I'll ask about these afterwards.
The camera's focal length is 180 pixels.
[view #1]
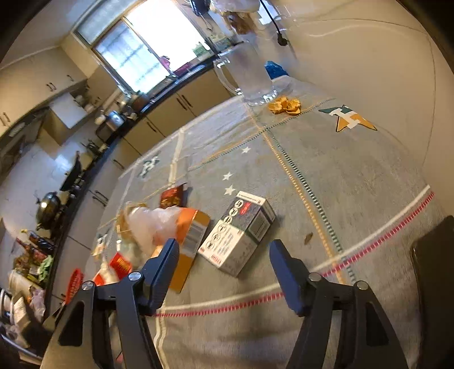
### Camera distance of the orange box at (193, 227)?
201 millimetres

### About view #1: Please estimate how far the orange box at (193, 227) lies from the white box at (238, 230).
69 millimetres

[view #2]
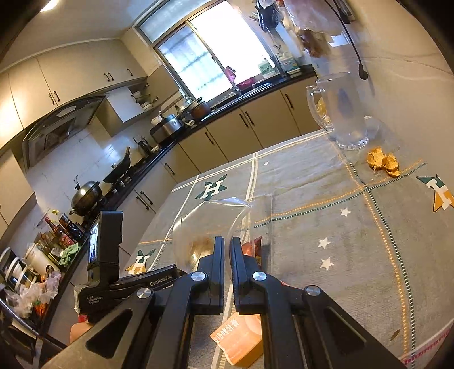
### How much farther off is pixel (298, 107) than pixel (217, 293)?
1098 millimetres

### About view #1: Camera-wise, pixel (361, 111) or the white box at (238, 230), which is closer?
The white box at (238, 230)

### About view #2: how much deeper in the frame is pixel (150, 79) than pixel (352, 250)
1553 millimetres

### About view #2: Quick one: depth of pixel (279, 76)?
1395 millimetres

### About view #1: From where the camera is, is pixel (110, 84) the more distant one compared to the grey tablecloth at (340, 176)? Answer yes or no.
Yes

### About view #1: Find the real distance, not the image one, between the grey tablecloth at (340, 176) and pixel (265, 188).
94 millimetres

